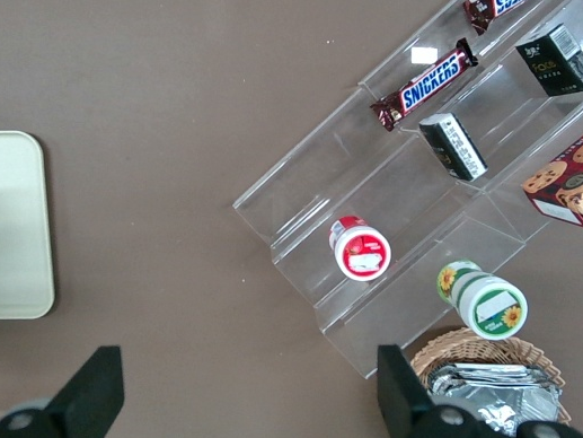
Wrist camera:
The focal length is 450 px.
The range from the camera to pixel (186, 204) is 613mm.
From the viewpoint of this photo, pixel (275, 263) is 608mm away.
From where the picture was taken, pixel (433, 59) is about 572mm away.
